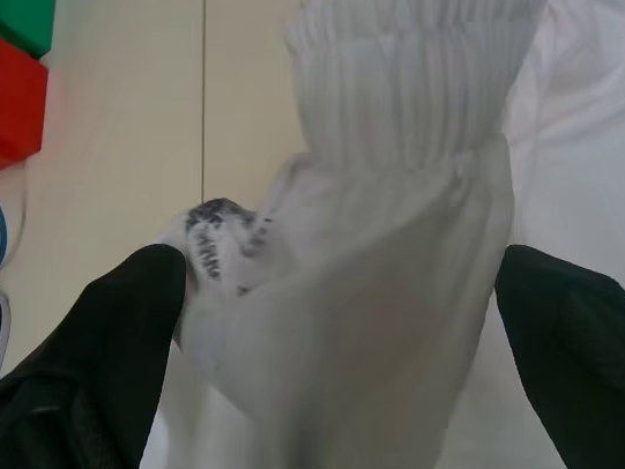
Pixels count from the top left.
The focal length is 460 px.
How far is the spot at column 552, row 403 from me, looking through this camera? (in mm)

Approximately 78 mm.

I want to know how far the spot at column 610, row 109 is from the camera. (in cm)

Close to 19.1 cm.

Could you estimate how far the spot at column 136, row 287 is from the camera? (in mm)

79 mm, roughly.

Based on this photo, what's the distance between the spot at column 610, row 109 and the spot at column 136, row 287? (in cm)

About 20.1 cm, straight-line.

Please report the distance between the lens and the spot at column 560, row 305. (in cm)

Around 7.4 cm.

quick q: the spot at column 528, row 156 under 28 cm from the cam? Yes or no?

yes

